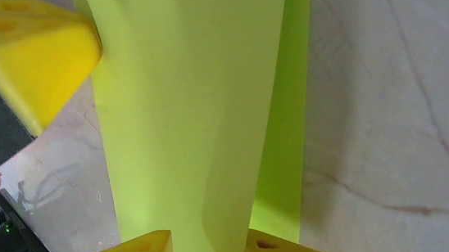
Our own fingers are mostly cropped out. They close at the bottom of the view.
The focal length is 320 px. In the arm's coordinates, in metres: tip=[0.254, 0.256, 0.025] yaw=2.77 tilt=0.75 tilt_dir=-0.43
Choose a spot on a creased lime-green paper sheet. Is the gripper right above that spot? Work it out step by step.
Creased lime-green paper sheet: pixel (186, 4)
Where the gripper would land: (232, 223)
Error right in the picture ~ -0.017 m
Error up in the picture ~ 0.064 m
Picture right, in the arm's axes = (cos(yaw), sin(yaw)) = (cos(2.77), sin(2.77)) = (-0.932, 0.363)
Picture up, in the arm's axes = (-sin(yaw), cos(yaw)) = (-0.363, -0.932)
Move = error right * picture right + error up * picture up = -0.017 * (-0.932, 0.363) + 0.064 * (-0.363, -0.932) = (-0.007, -0.066) m
Target = tip + move = (0.254, 0.256) + (-0.007, -0.066) = (0.247, 0.190) m
Distance to move = sqrt((-0.007)**2 + (-0.066)**2) = 0.066 m
Lined up (within 0.02 m)? 0.066 >= 0.02, so no
